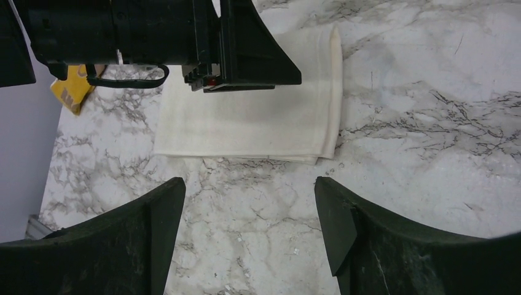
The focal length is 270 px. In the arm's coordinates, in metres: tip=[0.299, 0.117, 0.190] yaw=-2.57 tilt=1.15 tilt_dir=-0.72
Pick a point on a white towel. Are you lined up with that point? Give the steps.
White towel: pixel (279, 123)
Spot straight below the gripper: (337, 191)
Offset right in the image ~ -0.070 m
Offset up in the image ~ 0.090 m
Image right, in the arm's axes = (cos(yaw), sin(yaw)) = (cos(-2.57), sin(-2.57)) = (-0.841, -0.541)
Image up, in the arm's axes = (-sin(yaw), cos(yaw)) = (0.541, -0.841)
Move = offset right * image right + offset up * image up = -0.070 * (-0.841, -0.541) + 0.090 * (0.541, -0.841) = (0.108, -0.038) m
New position = tip + move = (0.299, 0.117) + (0.108, -0.038) = (0.407, 0.079) m
Distance to move = sqrt(0.108**2 + (-0.038)**2) = 0.114 m
Lined up (within 0.02 m)? 0.114 >= 0.02, so no
